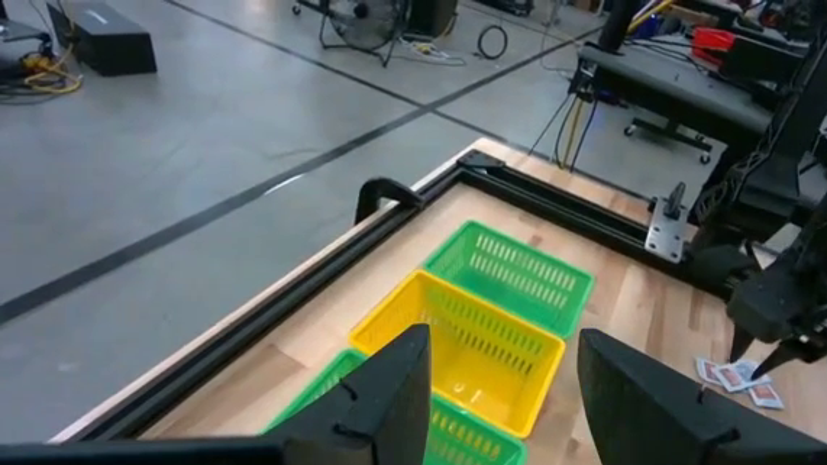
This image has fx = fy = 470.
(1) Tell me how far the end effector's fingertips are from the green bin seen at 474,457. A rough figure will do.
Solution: 10 inches
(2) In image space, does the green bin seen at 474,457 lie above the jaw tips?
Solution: no
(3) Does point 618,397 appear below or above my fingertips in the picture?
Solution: below
